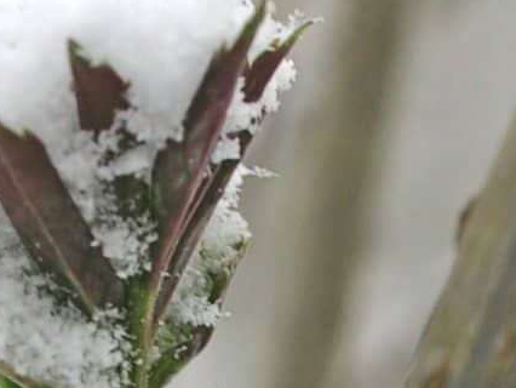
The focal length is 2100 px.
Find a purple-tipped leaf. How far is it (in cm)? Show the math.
Position in the image: (196, 142)
Endpoints: (154, 280), (262, 3)
Span in pixels = sqrt((262 - 154)^2 + (280 - 3)^2) = 297 px
True span: about 1.4 cm
Depth = focal length * true span / span in pixels = 2100 * 1.4 / 297 = 9.9 cm
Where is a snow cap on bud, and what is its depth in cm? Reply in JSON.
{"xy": [32, 148], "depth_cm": 9.6}
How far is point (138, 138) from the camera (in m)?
0.10
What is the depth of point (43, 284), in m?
0.10
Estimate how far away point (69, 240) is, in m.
0.10
